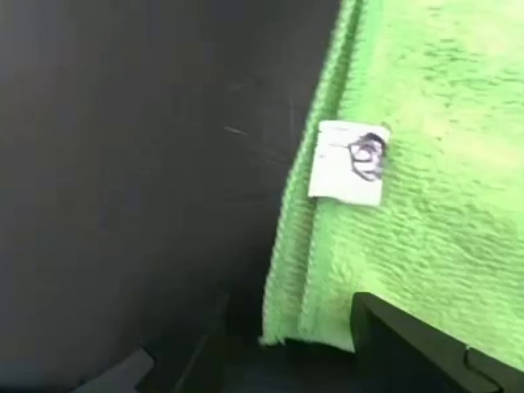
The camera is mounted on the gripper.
Q: How wide is the white label at (350, 161), for grasping purposes?
A: 2.0cm
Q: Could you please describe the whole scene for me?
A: A bright green textured cloth with a stitched edge lies on a dark, smooth surface. A small white tag with a dark mark on it is attached near the cloth's edge. Dark parts that look like the gripper's fingers can be seen along the bottom of the view.
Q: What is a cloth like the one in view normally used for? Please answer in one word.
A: Cleaning
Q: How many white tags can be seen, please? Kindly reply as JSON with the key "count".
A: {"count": 1}
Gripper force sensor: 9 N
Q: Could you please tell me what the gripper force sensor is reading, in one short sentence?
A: The gripper force sensor reads 9 N.
